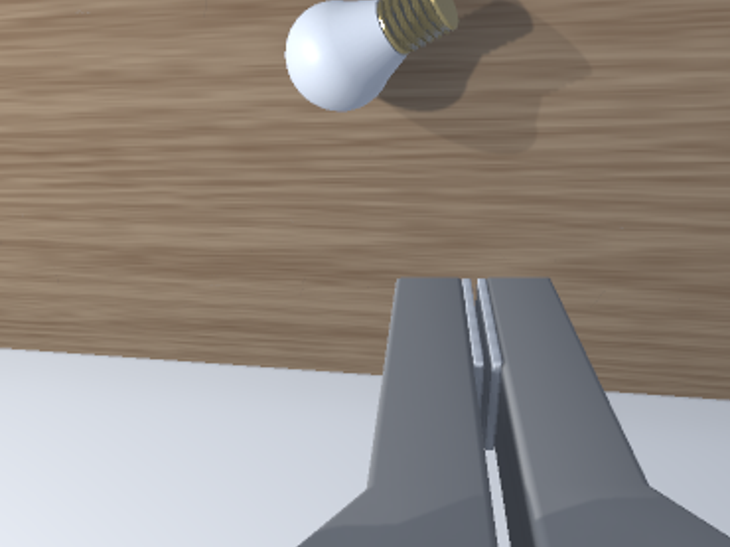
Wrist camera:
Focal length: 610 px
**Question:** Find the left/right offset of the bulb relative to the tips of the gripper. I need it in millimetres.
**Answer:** left 27

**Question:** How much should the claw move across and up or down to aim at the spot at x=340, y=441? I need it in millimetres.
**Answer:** left 65, then down 333

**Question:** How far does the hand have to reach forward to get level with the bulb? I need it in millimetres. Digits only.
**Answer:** 202

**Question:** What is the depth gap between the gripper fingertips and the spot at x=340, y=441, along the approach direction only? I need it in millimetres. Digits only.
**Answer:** 282

